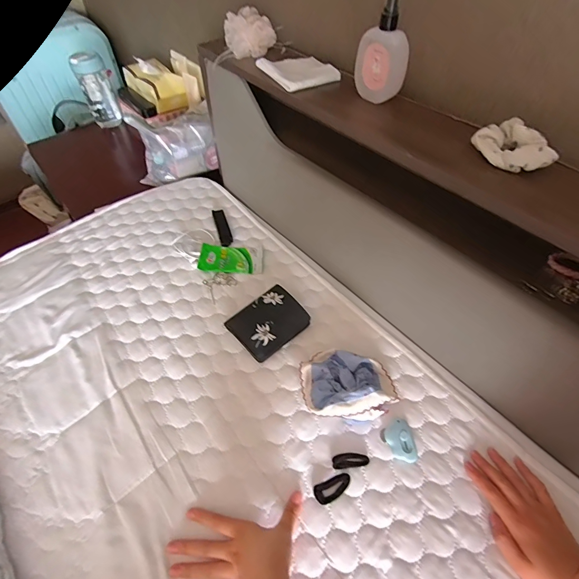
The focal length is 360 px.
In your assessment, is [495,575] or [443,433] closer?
[495,575]

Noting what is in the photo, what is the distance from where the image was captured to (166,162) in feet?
2.760

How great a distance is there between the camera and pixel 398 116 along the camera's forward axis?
0.497 meters

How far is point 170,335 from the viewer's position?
589 mm

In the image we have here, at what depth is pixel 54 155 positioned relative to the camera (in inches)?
40.09

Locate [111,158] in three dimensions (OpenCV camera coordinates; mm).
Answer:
(-553, -404, 1113)

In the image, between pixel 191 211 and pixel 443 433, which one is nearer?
pixel 443 433

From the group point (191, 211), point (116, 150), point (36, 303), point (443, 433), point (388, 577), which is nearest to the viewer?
point (388, 577)

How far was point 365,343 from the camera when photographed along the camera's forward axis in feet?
1.886

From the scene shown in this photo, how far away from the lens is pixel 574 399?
1.374ft

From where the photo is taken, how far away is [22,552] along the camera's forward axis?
0.408 meters

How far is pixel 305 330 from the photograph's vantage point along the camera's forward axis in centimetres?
59.4

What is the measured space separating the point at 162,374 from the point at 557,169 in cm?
58.6

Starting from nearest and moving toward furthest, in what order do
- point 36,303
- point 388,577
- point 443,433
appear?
point 388,577 → point 443,433 → point 36,303

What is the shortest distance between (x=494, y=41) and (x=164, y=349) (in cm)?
61.0

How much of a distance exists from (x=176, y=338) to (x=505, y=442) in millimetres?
503

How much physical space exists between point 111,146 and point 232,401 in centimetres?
97.5

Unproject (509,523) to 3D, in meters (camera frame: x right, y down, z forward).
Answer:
(0.253, 0.270, 0.414)

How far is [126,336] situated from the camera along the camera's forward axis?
58.7cm

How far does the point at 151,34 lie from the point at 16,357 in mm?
1015

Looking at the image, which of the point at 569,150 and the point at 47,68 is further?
the point at 47,68

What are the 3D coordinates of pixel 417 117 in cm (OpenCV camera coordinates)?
(17.7, -23.7, 49.6)

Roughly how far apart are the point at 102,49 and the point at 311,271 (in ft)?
4.078
